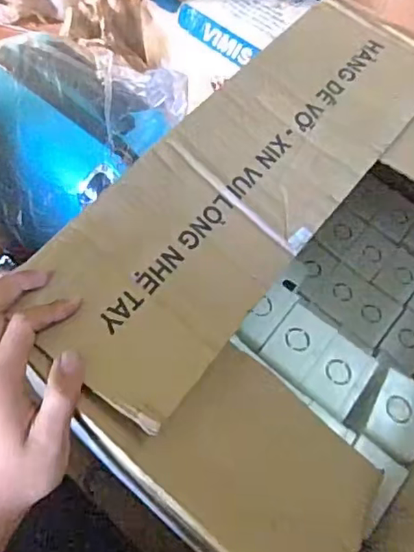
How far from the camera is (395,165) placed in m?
0.492

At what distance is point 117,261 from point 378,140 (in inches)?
10.13

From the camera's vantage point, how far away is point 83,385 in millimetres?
353

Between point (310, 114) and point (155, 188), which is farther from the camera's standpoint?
point (310, 114)

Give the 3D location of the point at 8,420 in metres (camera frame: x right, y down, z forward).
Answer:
(-0.124, 0.089, 0.341)

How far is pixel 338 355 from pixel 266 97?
0.233 meters

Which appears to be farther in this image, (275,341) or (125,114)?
(125,114)

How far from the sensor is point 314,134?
0.490 meters

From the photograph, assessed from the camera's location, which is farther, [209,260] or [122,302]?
[209,260]

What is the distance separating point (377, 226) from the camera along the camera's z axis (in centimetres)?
67.2

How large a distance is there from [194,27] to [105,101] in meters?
0.525

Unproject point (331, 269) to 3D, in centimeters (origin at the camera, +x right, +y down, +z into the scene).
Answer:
(13.8, -1.0, 64.2)

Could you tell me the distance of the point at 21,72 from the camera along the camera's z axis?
71.2cm

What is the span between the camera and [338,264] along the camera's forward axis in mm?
647

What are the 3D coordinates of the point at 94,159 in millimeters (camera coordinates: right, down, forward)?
(-146, -151, 687)

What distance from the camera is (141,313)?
0.397 meters

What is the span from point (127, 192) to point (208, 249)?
7.9 cm

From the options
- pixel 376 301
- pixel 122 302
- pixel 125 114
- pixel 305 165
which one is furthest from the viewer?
pixel 125 114

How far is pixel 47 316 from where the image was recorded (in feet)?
1.167

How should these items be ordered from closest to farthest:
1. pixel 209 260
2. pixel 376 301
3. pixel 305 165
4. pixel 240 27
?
pixel 209 260 → pixel 305 165 → pixel 376 301 → pixel 240 27

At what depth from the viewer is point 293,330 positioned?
488mm

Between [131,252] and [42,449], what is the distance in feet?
0.491

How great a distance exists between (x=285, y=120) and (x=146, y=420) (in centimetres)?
29.0
